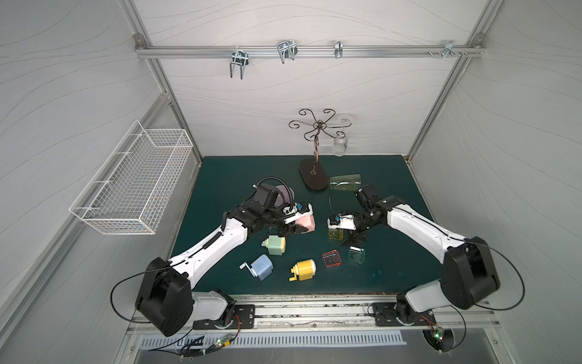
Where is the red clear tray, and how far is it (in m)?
(332, 258), 0.879 m
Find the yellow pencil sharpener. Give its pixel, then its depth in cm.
(303, 270), 77.4 cm
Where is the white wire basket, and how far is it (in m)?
(133, 190), 0.699 m
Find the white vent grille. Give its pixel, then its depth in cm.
(246, 340), 71.2 cm
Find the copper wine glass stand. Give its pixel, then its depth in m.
(313, 171), 1.142 m
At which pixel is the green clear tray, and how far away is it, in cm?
(355, 254), 91.7 cm
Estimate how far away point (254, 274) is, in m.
0.783
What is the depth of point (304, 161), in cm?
118.8
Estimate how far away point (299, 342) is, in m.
0.711
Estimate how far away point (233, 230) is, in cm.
54.5
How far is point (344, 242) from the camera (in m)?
0.759
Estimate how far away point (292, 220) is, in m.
0.681
